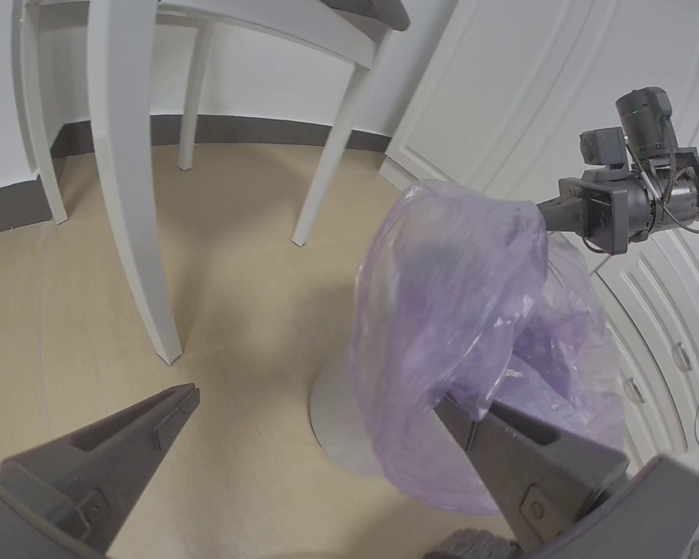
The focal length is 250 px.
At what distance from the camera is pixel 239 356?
0.325m

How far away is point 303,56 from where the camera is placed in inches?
24.27

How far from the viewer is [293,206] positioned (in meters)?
0.603

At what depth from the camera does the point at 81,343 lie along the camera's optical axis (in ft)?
0.710

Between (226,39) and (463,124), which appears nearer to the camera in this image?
(226,39)

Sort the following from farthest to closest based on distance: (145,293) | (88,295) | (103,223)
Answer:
(103,223) → (88,295) → (145,293)

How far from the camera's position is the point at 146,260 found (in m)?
0.149

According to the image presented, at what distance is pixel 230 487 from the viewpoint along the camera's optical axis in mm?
220

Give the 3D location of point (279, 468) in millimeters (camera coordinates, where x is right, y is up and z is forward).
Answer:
(-76, -230, 258)

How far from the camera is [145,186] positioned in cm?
11.4

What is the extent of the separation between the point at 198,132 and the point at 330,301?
2.108ft

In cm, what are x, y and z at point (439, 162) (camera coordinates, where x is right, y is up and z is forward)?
(31.8, 39.4, 80.7)

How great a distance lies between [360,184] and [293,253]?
0.478 meters

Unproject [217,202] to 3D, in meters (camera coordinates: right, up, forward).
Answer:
(-0.291, 0.170, 0.498)

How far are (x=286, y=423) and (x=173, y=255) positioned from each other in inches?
12.98

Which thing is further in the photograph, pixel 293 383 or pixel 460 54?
pixel 460 54

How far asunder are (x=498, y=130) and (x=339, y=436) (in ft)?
2.806

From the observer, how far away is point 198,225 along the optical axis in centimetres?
43.5

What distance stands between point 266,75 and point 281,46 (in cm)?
10.0

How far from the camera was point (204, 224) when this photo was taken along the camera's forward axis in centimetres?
44.4

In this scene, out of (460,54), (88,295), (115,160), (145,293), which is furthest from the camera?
(460,54)

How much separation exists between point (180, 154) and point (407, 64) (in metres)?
0.996

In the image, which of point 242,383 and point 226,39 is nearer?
point 242,383
